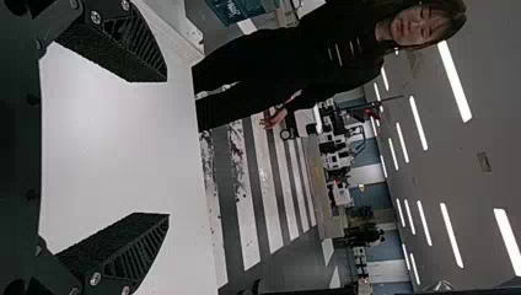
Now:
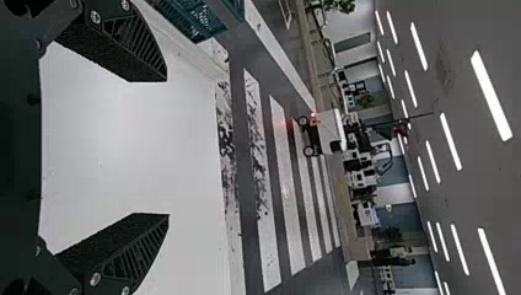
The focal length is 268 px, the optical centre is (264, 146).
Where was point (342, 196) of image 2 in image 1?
[317, 177]
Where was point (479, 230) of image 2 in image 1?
[441, 205]
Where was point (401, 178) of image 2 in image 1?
[373, 159]
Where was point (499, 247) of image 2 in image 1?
[457, 219]
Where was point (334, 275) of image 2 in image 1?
[311, 253]
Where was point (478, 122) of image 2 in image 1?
[443, 104]
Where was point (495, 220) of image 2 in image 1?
[456, 195]
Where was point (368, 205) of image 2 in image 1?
[342, 186]
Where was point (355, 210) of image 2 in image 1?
[330, 191]
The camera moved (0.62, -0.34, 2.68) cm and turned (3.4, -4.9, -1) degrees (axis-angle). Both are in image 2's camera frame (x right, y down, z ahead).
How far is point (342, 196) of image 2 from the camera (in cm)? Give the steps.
In image 1: (317, 177)
Lens distortion: small
Corrected for the turn = (317, 177) rotated by (-3.4, 4.9, 1) degrees = (341, 195)
Parallax in x = 341 - 342 = -1 px, too small to triangulate
Estimated depth ≈ 711.0 cm
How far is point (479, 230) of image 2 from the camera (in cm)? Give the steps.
In image 1: (441, 205)
Lens distortion: small
Corrected for the turn = (441, 205) rotated by (-3.4, 4.9, 1) degrees = (478, 230)
Parallax in x = 478 - 479 = -1 px, too small to triangulate
Estimated depth ≈ 507.7 cm
